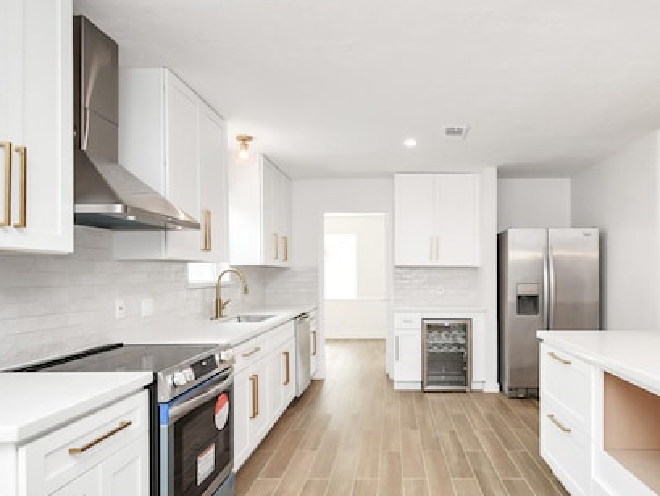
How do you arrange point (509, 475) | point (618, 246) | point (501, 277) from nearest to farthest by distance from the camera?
point (509, 475) → point (618, 246) → point (501, 277)

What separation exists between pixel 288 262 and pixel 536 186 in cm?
313

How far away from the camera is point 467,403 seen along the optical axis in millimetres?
4179

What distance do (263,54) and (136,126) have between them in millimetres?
791

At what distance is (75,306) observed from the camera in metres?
2.34

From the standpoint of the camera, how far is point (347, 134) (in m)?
3.75

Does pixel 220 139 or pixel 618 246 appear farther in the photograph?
pixel 618 246

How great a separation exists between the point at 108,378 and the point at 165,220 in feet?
2.68

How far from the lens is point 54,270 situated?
2221mm

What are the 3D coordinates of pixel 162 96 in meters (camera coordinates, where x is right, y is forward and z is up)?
(-0.88, 2.61, 0.81)

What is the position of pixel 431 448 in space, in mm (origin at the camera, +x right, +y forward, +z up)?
(743, 3082, -1444)

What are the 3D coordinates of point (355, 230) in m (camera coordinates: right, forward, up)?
(0.56, 8.72, 0.33)

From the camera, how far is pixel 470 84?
2661 millimetres

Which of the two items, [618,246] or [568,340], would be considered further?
[618,246]

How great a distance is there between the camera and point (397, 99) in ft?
9.67

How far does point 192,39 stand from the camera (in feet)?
7.65

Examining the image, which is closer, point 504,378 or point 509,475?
point 509,475

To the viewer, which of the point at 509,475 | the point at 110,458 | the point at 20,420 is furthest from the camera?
the point at 509,475

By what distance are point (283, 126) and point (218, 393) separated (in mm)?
2152

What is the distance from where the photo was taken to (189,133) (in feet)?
9.37

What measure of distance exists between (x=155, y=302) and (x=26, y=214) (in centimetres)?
152

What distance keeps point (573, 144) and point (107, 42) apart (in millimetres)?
3524

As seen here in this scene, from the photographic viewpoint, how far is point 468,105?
3.00 m
